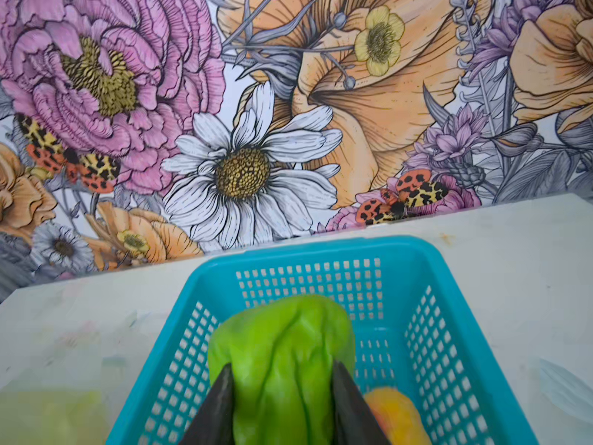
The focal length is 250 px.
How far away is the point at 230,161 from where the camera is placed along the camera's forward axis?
412 mm

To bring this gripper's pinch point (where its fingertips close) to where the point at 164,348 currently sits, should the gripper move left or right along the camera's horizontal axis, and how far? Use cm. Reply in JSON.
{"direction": "left", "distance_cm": 11.3}

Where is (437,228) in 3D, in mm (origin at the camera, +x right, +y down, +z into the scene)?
(221, 11, 408)

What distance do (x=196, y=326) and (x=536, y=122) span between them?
0.519 meters

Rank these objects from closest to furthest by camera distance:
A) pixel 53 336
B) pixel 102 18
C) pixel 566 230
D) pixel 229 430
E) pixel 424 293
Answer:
pixel 229 430, pixel 424 293, pixel 102 18, pixel 566 230, pixel 53 336

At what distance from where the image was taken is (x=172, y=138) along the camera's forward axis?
39.2 centimetres

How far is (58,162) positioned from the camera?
41.5 cm

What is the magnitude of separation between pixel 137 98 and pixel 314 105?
257 mm

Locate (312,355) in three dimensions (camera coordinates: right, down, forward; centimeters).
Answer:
(0.5, 4.4, 8.7)

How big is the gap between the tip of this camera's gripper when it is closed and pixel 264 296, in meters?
0.215

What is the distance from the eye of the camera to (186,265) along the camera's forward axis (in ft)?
1.559

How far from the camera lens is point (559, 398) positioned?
217 millimetres

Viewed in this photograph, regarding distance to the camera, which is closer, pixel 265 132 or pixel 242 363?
pixel 242 363

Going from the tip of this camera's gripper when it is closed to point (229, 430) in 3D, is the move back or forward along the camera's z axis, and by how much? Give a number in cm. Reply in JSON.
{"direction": "back", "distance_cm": 2.1}

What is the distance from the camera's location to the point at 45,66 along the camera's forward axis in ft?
1.112

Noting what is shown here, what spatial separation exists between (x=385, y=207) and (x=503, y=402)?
13.51 inches

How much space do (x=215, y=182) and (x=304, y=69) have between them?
8.55 inches

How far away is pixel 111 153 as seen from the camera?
0.405m

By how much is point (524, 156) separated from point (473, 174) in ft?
0.228

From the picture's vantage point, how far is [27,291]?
52.8cm

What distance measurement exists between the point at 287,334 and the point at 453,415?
172 mm

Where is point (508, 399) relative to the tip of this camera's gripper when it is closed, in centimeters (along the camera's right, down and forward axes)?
(12.5, 3.8, 5.0)

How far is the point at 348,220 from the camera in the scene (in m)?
0.478

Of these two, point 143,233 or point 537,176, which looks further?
point 143,233

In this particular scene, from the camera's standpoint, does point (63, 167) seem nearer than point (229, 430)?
No

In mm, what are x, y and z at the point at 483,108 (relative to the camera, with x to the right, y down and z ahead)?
(258, -147, 369)

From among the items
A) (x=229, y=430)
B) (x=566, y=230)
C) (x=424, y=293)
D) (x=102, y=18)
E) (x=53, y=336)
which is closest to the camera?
(x=229, y=430)
